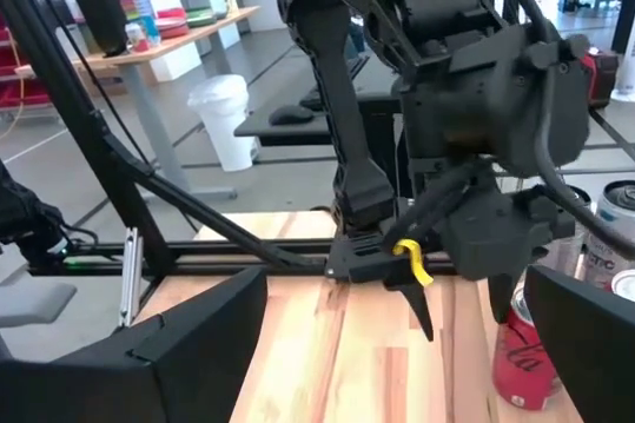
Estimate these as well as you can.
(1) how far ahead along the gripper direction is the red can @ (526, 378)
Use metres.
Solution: Around 0.183 m forward.
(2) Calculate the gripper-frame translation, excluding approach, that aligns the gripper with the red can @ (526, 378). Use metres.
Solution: Translate 0.142 m to the right and 0.215 m down.
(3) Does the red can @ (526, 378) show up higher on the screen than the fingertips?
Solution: No.
